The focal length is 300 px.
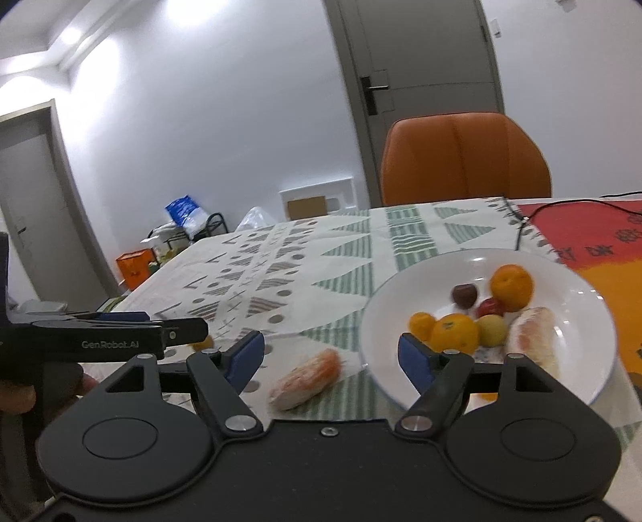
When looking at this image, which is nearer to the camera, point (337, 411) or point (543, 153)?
point (337, 411)

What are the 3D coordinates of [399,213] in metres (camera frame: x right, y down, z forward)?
(0.124, -0.093, 0.520)

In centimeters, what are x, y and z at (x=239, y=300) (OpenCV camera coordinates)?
(-11.2, 4.3, 36.1)

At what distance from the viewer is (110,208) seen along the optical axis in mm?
2148

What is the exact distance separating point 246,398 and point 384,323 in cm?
13.2

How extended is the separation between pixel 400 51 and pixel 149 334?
5.722 ft

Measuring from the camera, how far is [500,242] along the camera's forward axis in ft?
1.152

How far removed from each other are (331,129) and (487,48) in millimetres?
1067

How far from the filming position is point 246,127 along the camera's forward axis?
1.672m

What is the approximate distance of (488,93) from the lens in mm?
1311

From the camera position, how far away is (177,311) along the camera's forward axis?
373 mm

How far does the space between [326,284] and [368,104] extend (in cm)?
147.5

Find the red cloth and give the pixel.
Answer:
[594, 237]

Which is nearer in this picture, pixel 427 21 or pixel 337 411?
pixel 337 411

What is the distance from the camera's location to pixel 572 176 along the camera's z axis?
84.1 cm

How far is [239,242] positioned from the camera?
0.573 meters

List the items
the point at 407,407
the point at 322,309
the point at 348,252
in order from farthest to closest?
the point at 348,252 > the point at 322,309 > the point at 407,407

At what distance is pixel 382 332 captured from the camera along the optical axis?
22.9 cm
